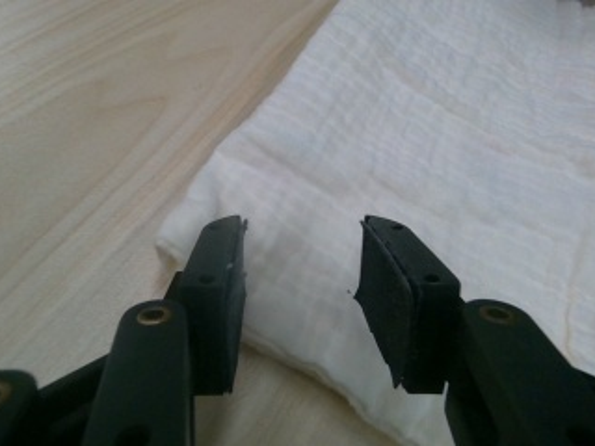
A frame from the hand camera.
Prompt: How far is the point at 449,231 from me, looking through this camera? Use centimeters. Roughly is fine. Leave out the unit.
Response: 15

Prompt: i need the depth for the point at 525,266
Use centimeters. Roughly is fine. Leave out the unit.
Response: 15

Prompt: What's the range from the camera to the point at 530,43? Use centimeters. Roughly is fine. Leave out the unit.
Response: 23

Prompt: Taking depth into account, what's the distance between the point at 86,168 and the point at 530,43? Use centimeters. Roughly is fine. Leave out the unit.
Response: 24

